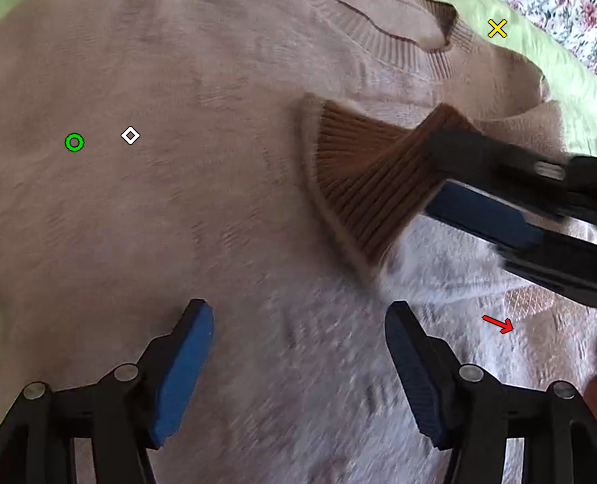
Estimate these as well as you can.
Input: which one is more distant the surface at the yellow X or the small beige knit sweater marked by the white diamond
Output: the surface at the yellow X
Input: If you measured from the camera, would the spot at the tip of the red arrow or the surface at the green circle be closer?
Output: the surface at the green circle
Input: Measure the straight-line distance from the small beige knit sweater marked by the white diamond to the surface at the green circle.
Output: 27 mm
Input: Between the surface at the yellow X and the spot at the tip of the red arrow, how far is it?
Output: 321 mm
